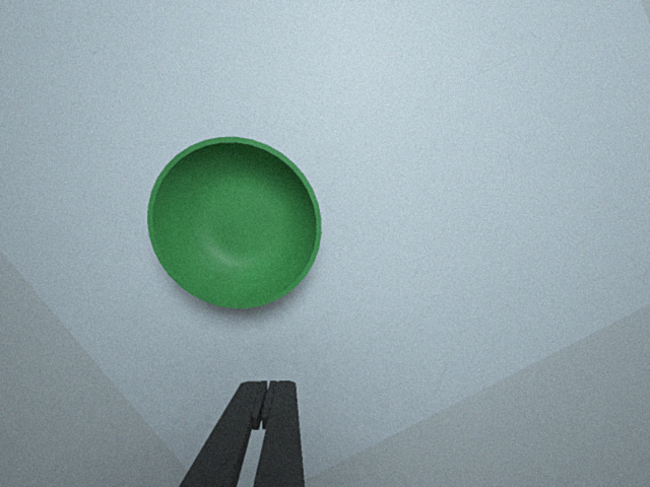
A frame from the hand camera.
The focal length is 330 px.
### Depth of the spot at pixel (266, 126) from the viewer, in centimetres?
20.9 centimetres

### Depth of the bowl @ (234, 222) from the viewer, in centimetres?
21.8 centimetres

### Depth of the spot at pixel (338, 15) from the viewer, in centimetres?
19.6 centimetres

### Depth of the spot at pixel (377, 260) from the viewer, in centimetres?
22.8 centimetres

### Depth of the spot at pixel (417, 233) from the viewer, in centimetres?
22.4 centimetres

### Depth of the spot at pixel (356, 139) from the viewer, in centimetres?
21.1 centimetres

